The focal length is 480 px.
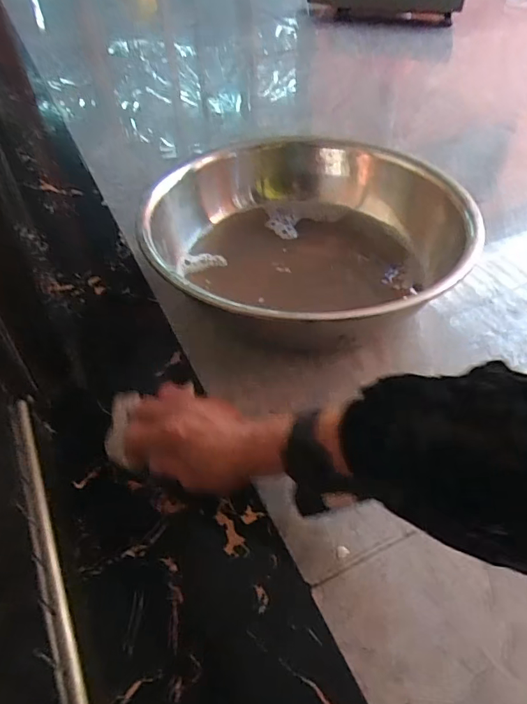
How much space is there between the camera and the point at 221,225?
2.257 ft

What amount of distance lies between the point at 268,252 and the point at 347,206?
0.147 m

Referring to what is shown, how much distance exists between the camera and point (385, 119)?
1069 mm

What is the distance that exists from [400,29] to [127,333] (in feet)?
4.775

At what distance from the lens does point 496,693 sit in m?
0.335

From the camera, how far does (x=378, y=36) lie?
146.7 centimetres

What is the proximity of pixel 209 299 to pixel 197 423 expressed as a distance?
12.4cm

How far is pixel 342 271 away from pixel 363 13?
4.349ft

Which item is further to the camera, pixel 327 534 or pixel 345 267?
pixel 345 267

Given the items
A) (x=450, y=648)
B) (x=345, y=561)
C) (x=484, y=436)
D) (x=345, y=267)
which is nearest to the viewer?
(x=484, y=436)

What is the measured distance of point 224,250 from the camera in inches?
25.62

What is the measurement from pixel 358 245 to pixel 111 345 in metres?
0.350

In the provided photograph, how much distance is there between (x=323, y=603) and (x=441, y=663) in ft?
0.297

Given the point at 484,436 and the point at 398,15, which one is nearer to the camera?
the point at 484,436

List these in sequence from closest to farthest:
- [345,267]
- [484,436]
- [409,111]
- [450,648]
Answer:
[484,436], [450,648], [345,267], [409,111]

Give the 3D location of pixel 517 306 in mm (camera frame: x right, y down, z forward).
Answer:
(323, -57, 617)

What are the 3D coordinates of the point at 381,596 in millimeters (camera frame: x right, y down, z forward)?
(92, 191, 379)

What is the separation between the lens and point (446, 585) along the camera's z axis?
1.244 feet

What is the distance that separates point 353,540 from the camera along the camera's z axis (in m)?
0.409

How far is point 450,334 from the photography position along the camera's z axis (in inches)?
22.86

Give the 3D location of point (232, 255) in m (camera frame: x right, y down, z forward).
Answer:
(-0.041, -0.128, 0.645)

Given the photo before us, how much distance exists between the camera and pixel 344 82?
139.2 centimetres

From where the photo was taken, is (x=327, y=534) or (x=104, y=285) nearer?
(x=327, y=534)
